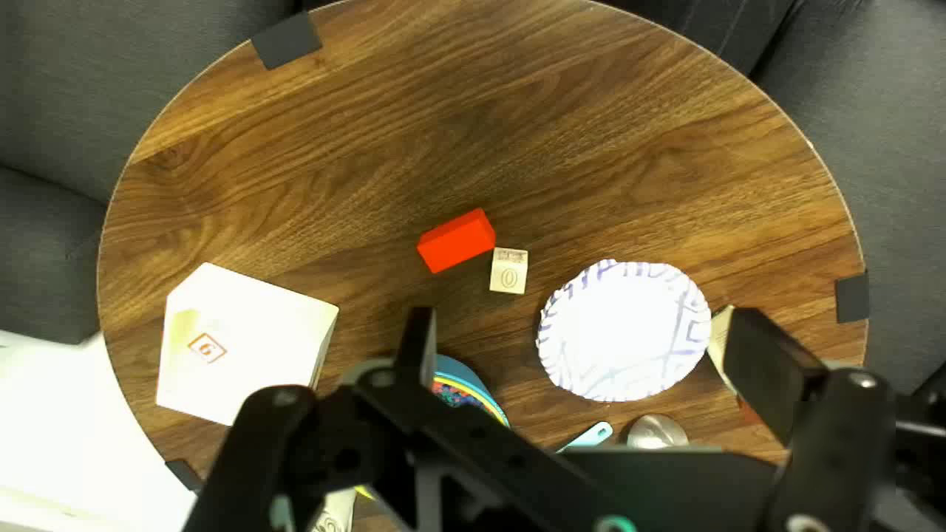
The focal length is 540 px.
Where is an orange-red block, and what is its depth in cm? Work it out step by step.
Position in the image: (461, 239)
Endpoints: (422, 257), (491, 225)
Apparent span = sqrt((491 - 422)^2 + (257 - 225)^2) = 76 px
True span ≈ 6.4 cm
Depth = focal length * true span / apparent span = 540 * 6.4 / 76 = 45.5 cm
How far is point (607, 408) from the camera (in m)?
0.566
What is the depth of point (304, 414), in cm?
10.3
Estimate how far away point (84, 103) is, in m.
1.007
